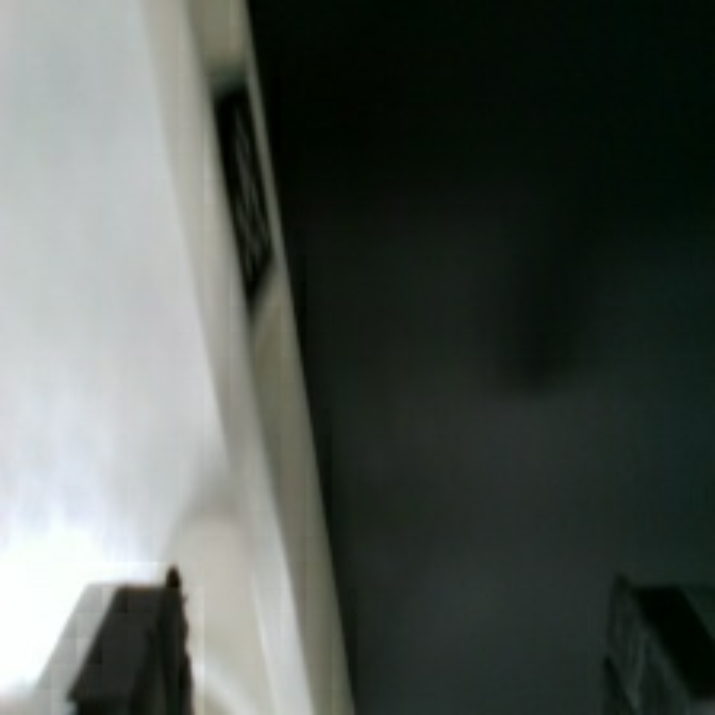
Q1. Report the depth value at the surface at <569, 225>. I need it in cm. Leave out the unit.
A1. 10

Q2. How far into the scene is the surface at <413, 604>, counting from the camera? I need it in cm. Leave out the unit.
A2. 12

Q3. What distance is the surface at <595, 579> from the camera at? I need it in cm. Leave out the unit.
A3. 12

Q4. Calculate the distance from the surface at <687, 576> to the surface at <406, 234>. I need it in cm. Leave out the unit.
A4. 8

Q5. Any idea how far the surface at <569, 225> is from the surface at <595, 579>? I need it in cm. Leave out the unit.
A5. 5

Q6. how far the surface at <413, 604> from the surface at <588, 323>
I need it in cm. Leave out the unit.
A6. 5

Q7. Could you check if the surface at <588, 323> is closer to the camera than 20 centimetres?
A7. Yes.

